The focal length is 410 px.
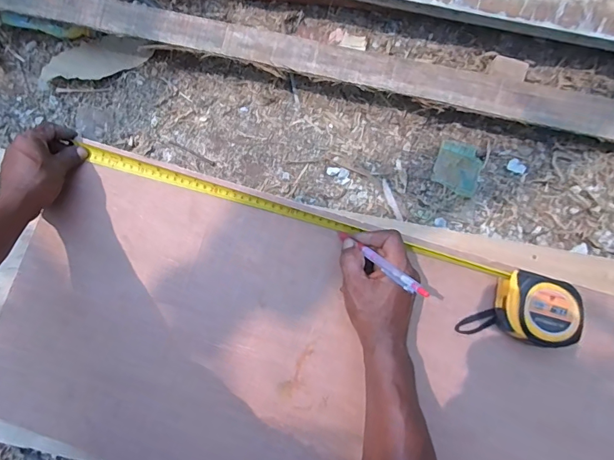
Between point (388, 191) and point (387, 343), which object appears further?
point (388, 191)

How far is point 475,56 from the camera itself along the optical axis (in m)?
0.649

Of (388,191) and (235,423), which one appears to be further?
(388,191)

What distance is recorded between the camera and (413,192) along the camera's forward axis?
595mm

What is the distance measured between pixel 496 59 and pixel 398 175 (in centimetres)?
23.3

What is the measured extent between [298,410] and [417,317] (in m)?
0.176

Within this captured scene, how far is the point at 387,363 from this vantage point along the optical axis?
1.399 feet

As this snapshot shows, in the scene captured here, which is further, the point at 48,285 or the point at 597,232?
the point at 597,232

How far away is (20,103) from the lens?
0.553 metres

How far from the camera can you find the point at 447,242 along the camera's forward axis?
0.543 meters

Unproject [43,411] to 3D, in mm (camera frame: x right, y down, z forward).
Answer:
(-302, 207, 446)

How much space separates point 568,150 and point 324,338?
449 mm

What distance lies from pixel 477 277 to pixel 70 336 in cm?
48.7

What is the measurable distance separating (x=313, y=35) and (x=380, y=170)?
0.237m

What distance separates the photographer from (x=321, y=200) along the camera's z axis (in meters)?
0.579

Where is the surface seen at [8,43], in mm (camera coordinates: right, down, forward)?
(-475, -297, 562)

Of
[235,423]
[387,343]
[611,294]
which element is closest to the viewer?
[387,343]

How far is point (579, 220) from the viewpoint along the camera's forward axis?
62.3 centimetres

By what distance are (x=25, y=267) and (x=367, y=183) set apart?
1.509ft

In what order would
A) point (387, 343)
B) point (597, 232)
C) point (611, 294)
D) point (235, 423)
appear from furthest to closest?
1. point (597, 232)
2. point (611, 294)
3. point (235, 423)
4. point (387, 343)

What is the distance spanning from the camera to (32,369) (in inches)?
17.47

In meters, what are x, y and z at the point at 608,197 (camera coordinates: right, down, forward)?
(0.408, -0.051, 0.636)

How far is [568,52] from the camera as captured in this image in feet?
2.176
